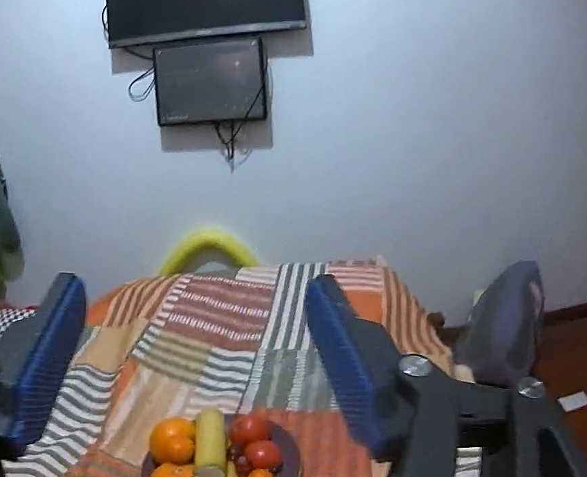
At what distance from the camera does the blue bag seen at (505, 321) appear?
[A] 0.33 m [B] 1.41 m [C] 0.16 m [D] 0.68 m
[B]

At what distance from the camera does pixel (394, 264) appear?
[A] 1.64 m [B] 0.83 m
[A]

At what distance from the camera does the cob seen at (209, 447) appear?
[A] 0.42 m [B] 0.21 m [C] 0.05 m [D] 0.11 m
[A]

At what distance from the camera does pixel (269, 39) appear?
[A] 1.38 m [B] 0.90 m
[A]

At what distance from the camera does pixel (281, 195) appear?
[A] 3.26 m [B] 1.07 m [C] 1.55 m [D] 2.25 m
[C]

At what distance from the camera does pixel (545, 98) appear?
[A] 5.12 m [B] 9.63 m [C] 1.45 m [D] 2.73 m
[C]

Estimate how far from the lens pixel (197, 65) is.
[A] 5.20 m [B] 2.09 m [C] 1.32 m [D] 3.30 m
[C]

